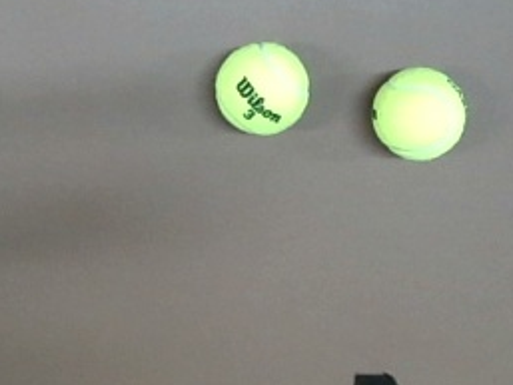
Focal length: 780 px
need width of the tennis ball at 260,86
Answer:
6.5 centimetres
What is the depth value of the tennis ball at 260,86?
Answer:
53.6 centimetres
